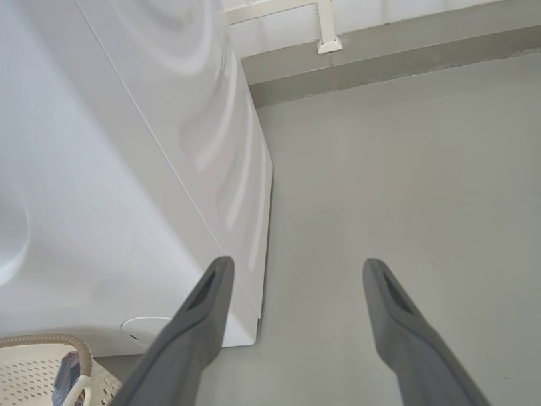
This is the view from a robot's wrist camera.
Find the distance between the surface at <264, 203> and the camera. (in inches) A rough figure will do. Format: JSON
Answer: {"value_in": 22}
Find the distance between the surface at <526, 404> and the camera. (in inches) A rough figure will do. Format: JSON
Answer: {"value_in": 12}
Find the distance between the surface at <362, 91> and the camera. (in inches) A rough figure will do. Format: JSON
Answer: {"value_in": 32}
